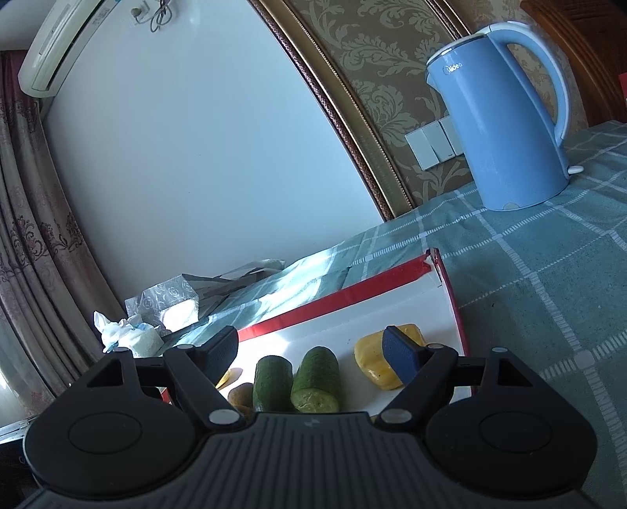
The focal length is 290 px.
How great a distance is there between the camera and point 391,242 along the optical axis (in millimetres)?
456

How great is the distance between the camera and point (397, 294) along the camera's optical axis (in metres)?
0.267

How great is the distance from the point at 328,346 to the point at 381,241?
26.6 cm

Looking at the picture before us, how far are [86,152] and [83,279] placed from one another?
0.573 meters

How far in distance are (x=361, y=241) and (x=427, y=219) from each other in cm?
14.9

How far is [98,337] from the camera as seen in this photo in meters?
0.985

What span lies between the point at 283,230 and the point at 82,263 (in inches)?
41.20

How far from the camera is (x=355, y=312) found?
285 millimetres

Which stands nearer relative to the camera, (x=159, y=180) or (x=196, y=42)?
(x=196, y=42)

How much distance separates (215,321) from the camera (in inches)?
23.04

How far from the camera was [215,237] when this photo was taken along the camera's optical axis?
35.45 inches

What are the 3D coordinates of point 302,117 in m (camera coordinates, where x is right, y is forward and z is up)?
(-0.022, 0.661, 0.354)

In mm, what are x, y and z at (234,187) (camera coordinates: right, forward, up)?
(-223, 814, 214)

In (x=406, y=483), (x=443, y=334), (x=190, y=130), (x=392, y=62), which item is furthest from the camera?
(x=190, y=130)

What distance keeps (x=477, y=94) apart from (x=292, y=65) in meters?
0.502

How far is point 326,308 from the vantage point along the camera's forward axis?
0.981ft

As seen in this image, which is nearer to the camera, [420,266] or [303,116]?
[420,266]

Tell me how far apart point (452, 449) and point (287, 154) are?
74.8cm

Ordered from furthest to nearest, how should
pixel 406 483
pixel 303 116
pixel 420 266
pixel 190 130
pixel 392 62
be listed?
1. pixel 190 130
2. pixel 303 116
3. pixel 392 62
4. pixel 420 266
5. pixel 406 483

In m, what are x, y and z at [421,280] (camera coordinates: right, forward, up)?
(0.102, 0.258, -0.018)

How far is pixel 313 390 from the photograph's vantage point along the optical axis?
0.576 ft

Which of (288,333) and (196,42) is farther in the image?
(196,42)

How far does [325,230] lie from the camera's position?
2.497 feet
